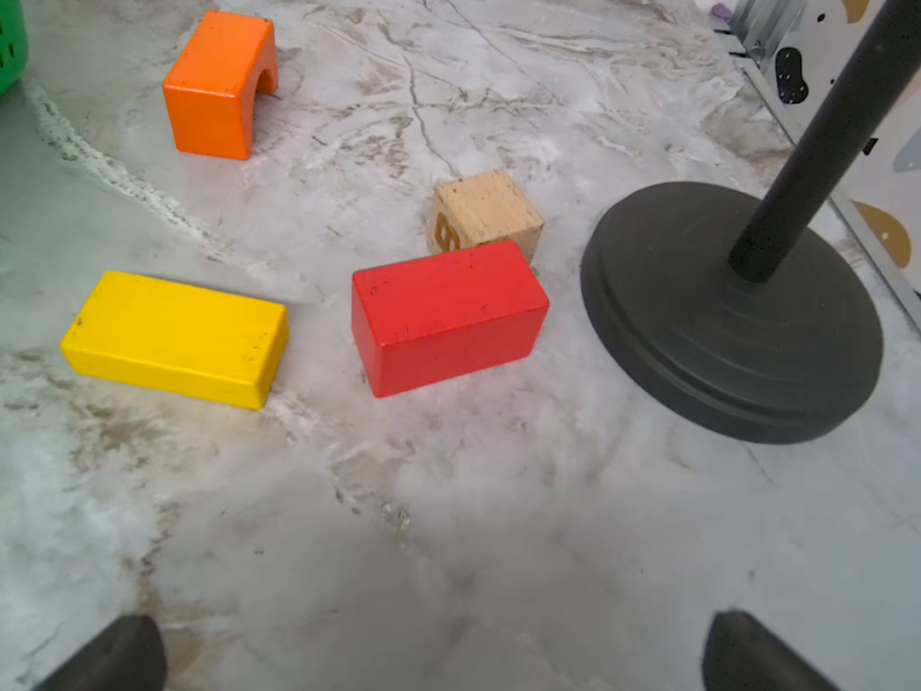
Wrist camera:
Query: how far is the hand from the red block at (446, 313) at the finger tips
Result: Approximately 94 mm
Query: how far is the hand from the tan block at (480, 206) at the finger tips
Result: Approximately 139 mm
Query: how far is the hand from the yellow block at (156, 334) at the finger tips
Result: Approximately 124 mm
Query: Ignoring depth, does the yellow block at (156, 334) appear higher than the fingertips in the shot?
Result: Yes
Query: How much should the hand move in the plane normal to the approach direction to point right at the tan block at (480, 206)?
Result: Right 13 mm, up 29 mm
